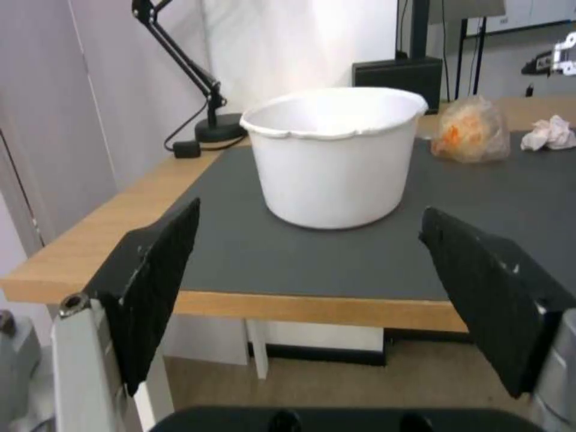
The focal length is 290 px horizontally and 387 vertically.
Relative to the camera, the crumpled white tissue at (548, 133) sits at a depth of 0.438 metres.
The spot at pixel (279, 390) is at a depth of 1.083 metres.
The spot at pixel (340, 106) sits 0.458 metres from the camera.
The spot at pixel (221, 306) appears at a camera distance of 0.282 metres.
As far as I can tell, the spot at pixel (370, 62) is 0.743 metres from the camera.
The estimated depth of the spot at pixel (470, 257) from the camera is 0.094 metres.
In the depth comparison of the spot at pixel (511, 26) and the spot at pixel (394, 336), the closer one is the spot at pixel (394, 336).
distance from the spot at pixel (279, 390) to the crumpled white tissue at (548, 133) is roughly 0.968 metres
